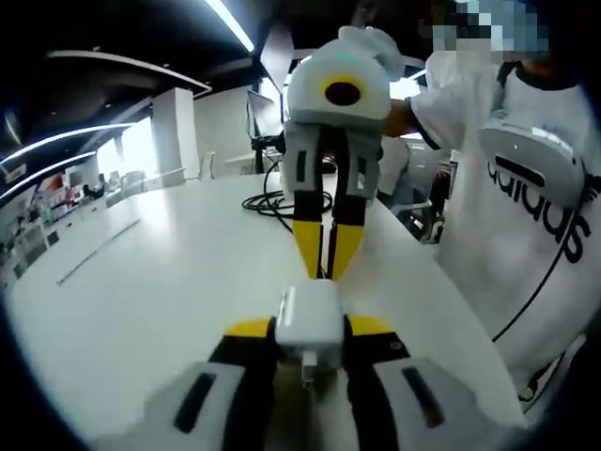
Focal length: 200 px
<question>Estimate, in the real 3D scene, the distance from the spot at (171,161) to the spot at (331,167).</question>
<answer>174.5 in</answer>
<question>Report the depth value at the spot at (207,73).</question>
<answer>123.0 in</answer>
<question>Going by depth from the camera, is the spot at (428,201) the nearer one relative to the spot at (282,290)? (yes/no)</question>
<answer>no</answer>
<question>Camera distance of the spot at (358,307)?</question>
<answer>5.4 in</answer>
